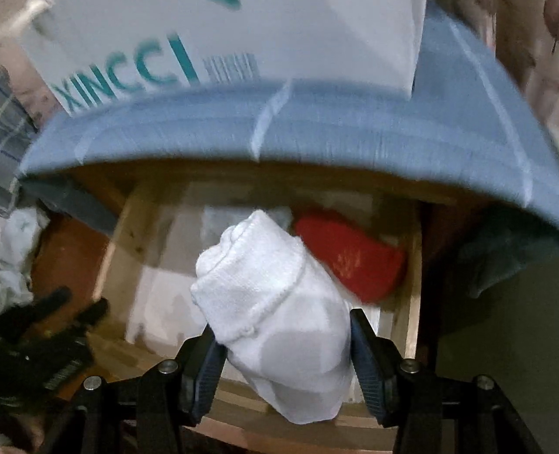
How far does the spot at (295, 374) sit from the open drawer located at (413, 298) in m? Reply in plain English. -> roughly 0.169 m
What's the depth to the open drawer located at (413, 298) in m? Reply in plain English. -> 0.214 m, roughly.
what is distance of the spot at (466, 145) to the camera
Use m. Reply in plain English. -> Its depth is about 0.091 m.
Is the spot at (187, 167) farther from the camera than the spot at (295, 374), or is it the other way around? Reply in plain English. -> The farther one is the spot at (187, 167).
